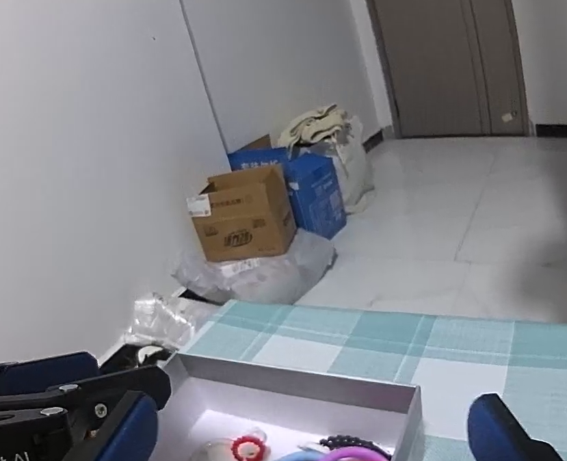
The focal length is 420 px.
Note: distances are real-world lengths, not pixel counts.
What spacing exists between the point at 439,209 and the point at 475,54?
3.906 feet

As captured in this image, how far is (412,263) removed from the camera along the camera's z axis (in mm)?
1228

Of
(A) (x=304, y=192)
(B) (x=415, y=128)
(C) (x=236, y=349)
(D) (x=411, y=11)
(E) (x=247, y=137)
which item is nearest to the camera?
(C) (x=236, y=349)

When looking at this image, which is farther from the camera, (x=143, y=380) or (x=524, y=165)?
(x=524, y=165)

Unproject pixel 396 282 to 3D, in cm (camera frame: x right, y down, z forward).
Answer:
(31.9, 14.6, 115.9)

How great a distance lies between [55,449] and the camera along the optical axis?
0.09 metres

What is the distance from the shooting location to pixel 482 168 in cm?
178.5

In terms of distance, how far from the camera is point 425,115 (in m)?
2.43

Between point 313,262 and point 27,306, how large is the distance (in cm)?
81.0

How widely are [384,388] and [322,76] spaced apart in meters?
1.99

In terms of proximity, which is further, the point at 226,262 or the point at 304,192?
the point at 304,192

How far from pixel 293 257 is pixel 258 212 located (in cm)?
16.6

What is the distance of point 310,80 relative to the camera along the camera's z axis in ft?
6.26

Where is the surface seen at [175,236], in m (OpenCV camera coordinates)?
(-0.332, 0.016, 1.270)

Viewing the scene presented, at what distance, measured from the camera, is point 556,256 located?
1.04 m

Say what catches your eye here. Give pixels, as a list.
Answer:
- purple ring (349, 453)

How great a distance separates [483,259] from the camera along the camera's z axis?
3.740 feet

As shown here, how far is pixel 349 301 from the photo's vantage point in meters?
1.14
